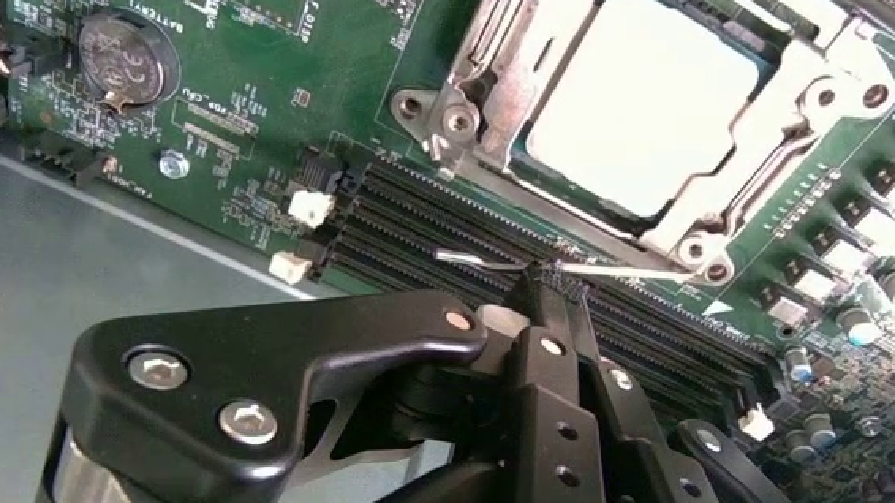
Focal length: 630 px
Judging by the image, how wide do you think the coin battery is in cm? Round it. Approximately 2 cm.
distance camera the green motherboard
In cm, please. Round it. It's roughly 17 cm from the lens.
